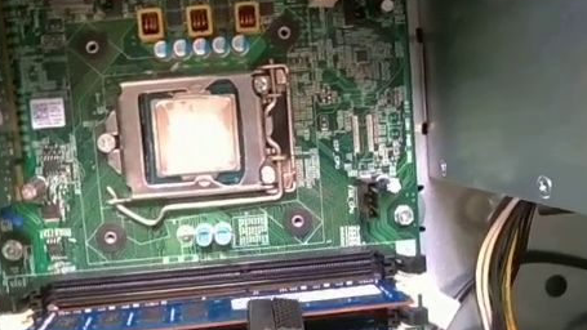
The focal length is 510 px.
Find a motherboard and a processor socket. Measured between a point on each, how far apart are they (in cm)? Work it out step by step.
Motherboard: at (145, 45), depth ≈ 19.8 cm
Processor socket: at (194, 142), depth ≈ 19.8 cm
Gap across the image ≈ 4.2 cm
Depth gap = 19.8 - 19.8 = 0.0 cm
Distance = √(gap across the image² + depth gap²) = √(4.2² + 0.0²) = 4.2 cm
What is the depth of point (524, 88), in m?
0.147
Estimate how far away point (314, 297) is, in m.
0.187
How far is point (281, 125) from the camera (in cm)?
20.2
